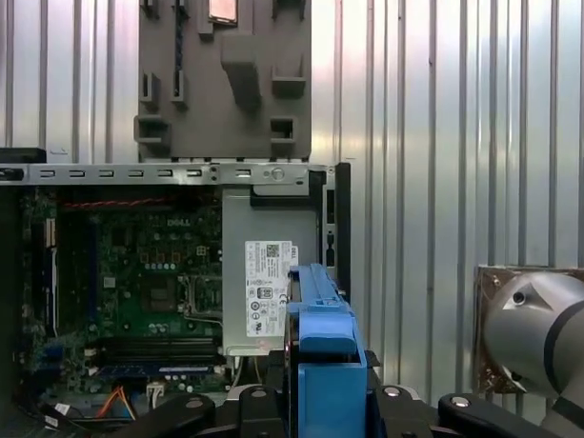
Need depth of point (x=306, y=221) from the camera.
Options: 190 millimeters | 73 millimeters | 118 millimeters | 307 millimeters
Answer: 307 millimeters
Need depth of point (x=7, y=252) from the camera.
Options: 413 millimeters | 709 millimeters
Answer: 413 millimeters
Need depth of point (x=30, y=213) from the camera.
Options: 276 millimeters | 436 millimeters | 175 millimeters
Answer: 436 millimeters
